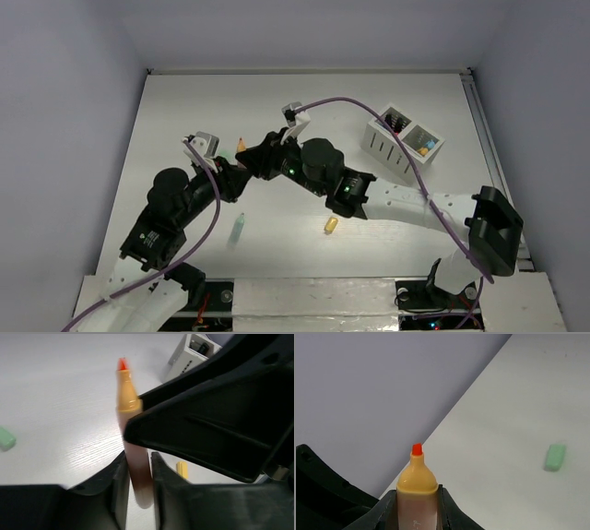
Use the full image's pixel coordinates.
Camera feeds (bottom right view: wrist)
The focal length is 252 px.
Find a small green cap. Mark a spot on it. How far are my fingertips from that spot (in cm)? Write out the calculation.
Where the fingertips would meet: pixel (418, 495), depth ~ 14.9 cm
Small green cap: pixel (554, 457), depth ~ 39.6 cm
Forward = object depth - fingertip depth = 39.6 - 14.9 = 24.7 cm
Right of the fingertips ~ 20.8 cm
Down from the fingertips ~ -2.8 cm
Total distance = sqrt(forward**2 + right**2 + down**2) = sqrt(24.7**2 + 20.8**2 + (-2.8)**2) = 32.4 cm
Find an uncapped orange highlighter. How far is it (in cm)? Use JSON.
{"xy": [417, 480], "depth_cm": 13.4}
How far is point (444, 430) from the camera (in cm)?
60.6
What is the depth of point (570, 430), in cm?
41.5
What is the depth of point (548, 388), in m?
0.486
